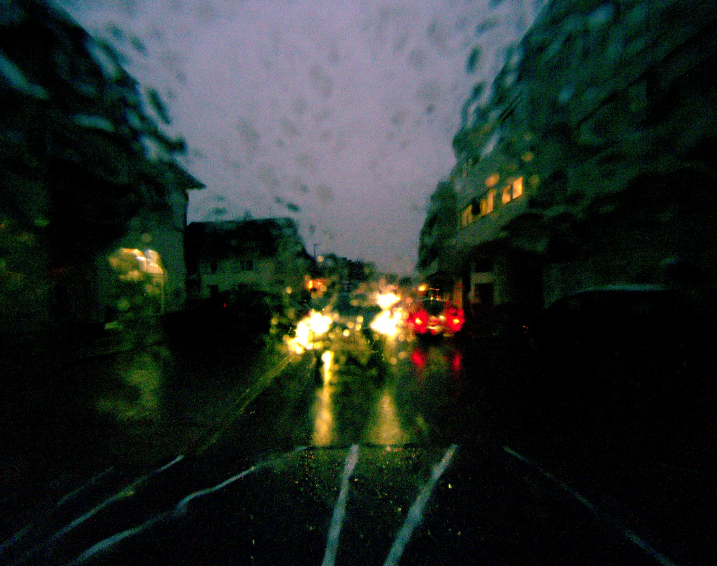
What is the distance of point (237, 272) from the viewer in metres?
29.4

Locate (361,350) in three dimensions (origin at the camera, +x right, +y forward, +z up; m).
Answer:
(0.06, 6.13, -1.43)

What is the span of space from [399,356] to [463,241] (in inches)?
476

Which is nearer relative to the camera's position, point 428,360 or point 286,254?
point 428,360

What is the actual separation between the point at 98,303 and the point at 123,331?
1393 millimetres

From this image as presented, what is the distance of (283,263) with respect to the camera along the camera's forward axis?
31.9 metres

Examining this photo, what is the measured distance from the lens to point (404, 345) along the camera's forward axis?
30.9 feet

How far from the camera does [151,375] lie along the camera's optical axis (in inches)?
235

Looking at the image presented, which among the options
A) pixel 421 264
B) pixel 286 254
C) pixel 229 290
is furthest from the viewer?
pixel 421 264

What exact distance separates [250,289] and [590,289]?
103 feet

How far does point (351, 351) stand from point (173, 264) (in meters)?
11.9

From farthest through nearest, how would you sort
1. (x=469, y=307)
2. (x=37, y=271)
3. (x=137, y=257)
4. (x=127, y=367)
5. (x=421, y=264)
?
1. (x=421, y=264)
2. (x=469, y=307)
3. (x=137, y=257)
4. (x=37, y=271)
5. (x=127, y=367)

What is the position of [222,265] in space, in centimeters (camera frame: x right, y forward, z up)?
(-1375, 2970, 178)

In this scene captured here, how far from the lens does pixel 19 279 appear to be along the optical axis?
731 centimetres

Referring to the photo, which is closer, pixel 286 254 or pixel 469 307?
pixel 469 307

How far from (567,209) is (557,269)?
8.63 feet

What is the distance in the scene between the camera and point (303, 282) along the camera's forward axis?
1555 inches

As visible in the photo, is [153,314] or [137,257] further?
[153,314]

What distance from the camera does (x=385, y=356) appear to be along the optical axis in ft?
22.0

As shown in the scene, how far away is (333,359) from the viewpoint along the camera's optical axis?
6154 millimetres

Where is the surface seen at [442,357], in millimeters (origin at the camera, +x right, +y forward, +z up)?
(2362, 8233, -2121)

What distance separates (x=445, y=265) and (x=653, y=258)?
1719cm

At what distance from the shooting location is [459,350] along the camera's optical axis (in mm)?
8682
